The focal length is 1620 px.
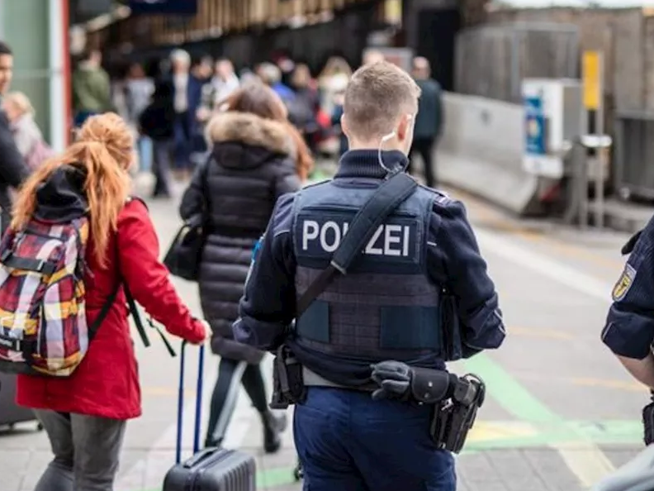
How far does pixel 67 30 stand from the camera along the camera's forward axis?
54.4 ft

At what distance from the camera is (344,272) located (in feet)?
13.8

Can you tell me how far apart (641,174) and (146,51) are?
57.5 meters

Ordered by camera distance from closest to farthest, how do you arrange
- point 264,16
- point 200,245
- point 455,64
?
point 200,245 < point 455,64 < point 264,16

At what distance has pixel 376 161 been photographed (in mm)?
4338

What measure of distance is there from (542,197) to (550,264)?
15.1 feet

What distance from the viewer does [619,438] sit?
8.34 meters

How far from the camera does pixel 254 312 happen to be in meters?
4.48

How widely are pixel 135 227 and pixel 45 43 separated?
36.2 ft

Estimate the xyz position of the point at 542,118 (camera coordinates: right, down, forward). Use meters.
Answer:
(2.50, -1.47, 18.82)

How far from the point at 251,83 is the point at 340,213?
3.17 metres

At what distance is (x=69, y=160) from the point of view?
5.61m

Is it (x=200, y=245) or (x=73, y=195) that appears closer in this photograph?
(x=73, y=195)

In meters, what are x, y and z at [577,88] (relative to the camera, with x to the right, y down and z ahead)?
(2.85, -1.79, 18.42)

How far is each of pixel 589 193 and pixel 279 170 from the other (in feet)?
45.4

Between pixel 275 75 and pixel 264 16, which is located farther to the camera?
pixel 264 16

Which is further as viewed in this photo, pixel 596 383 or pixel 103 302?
pixel 596 383

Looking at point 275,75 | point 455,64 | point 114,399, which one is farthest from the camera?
point 455,64

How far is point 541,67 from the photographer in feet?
71.8

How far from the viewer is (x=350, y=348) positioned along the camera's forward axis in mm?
4265

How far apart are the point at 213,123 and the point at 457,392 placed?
323cm

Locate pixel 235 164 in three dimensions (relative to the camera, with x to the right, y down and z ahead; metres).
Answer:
(-0.40, -0.35, 7.12)

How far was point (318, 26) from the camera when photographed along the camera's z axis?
4531 cm
